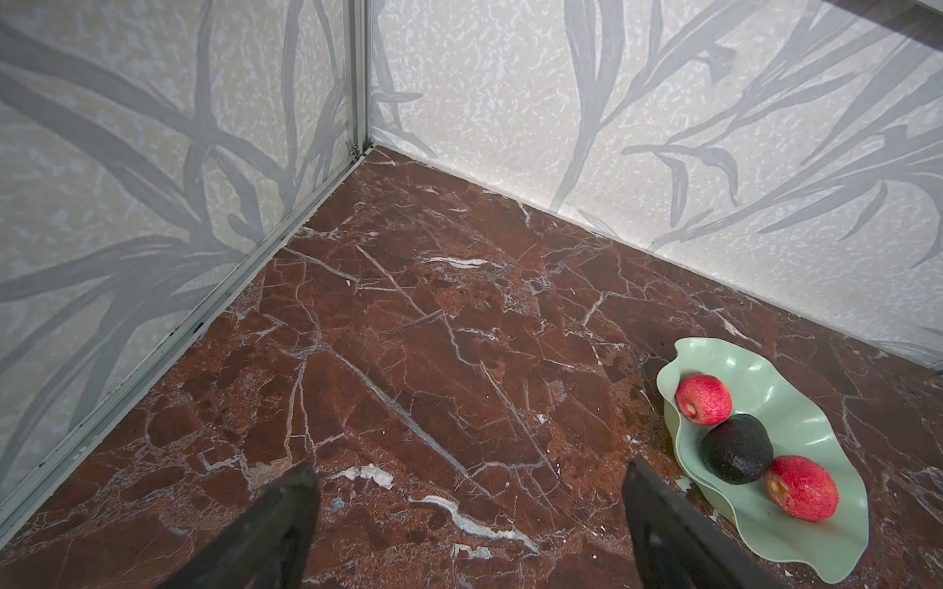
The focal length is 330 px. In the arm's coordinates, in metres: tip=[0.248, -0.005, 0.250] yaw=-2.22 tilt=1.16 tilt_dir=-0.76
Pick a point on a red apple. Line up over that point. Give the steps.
Red apple: at (800, 485)
Where the gripper would land: (395, 547)
Gap right in the picture ≈ 0.397 m
Gap up in the picture ≈ 0.044 m
Picture right, in the arm's axes = (cos(yaw), sin(yaw)) = (cos(-2.22), sin(-2.22)) = (-0.605, -0.797)
Picture up, in the arm's axes = (-sin(yaw), cos(yaw)) = (0.797, -0.605)
Move = gap right · picture right + gap up · picture up = 0.397 · (-0.605, -0.797) + 0.044 · (0.797, -0.605) = (-0.205, -0.343) m
New position = tip + move = (0.248, -0.005) + (-0.205, -0.343) = (0.043, -0.348) m
Length of the move = √((-0.205)² + (-0.343)²) = 0.400 m
Lined up before moving (within 0.02 m)? 0.400 ≥ 0.02, so no
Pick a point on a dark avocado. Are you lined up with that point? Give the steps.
Dark avocado: at (734, 444)
Where the gripper would land: (395, 547)
Gap right in the picture ≈ 0.347 m
Gap up in the picture ≈ 0.081 m
Picture right, in the arm's axes = (cos(yaw), sin(yaw)) = (cos(-2.22), sin(-2.22)) = (-0.605, -0.797)
Picture up, in the arm's axes = (-sin(yaw), cos(yaw)) = (0.797, -0.605)
Move = gap right · picture right + gap up · picture up = 0.347 · (-0.605, -0.797) + 0.081 · (0.797, -0.605) = (-0.145, -0.326) m
New position = tip + move = (0.248, -0.005) + (-0.145, -0.326) = (0.103, -0.331) m
Length of the move = √((-0.145)² + (-0.326)²) = 0.357 m
Lined up (within 0.02 m)? 0.357 ≥ 0.02, so no
